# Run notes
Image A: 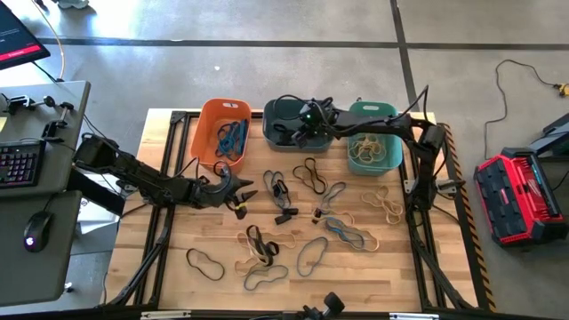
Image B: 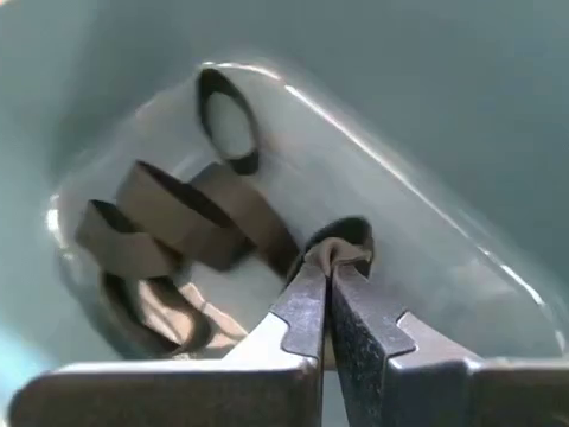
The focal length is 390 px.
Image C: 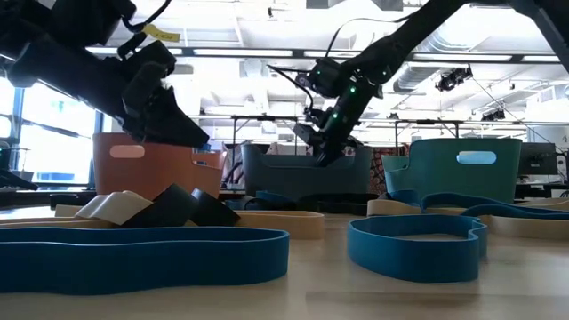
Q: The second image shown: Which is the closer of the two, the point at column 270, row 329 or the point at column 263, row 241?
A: point at column 270, row 329
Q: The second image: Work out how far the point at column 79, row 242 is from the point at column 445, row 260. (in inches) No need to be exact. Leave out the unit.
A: 7
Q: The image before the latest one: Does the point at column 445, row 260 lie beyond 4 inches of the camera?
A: yes
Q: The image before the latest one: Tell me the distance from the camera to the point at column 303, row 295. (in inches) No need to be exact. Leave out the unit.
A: 3
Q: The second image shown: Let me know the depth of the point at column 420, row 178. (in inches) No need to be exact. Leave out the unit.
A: 7
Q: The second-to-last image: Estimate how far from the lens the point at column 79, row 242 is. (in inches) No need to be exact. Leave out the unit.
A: 7
